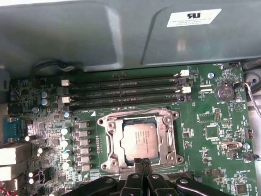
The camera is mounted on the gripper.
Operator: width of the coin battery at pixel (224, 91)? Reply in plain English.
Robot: It measures about 0.9 inches.
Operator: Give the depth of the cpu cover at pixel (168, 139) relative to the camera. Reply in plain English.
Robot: 7.8 inches, roughly.
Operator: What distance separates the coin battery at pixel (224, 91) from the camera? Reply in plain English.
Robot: Roughly 8.0 inches.
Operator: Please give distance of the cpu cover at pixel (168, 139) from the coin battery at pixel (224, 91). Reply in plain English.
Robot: 3.7 inches
